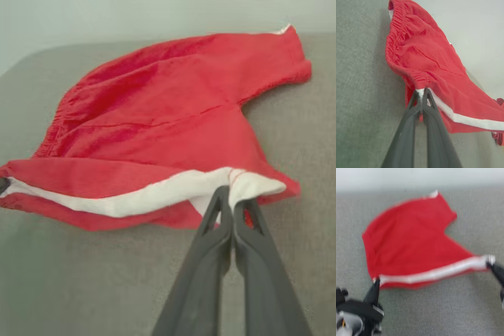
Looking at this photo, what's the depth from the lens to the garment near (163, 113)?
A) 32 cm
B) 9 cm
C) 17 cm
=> A
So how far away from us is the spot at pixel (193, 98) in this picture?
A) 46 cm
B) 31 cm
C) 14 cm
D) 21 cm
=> B
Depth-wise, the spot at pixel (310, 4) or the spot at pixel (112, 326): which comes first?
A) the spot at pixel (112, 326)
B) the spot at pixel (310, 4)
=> A
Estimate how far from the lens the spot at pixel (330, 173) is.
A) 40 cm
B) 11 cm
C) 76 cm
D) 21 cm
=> D
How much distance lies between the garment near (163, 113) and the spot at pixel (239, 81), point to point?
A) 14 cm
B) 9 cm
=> B
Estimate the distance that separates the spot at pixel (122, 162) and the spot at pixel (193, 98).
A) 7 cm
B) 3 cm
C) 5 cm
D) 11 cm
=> D
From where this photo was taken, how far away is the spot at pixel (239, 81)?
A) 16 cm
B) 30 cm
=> B
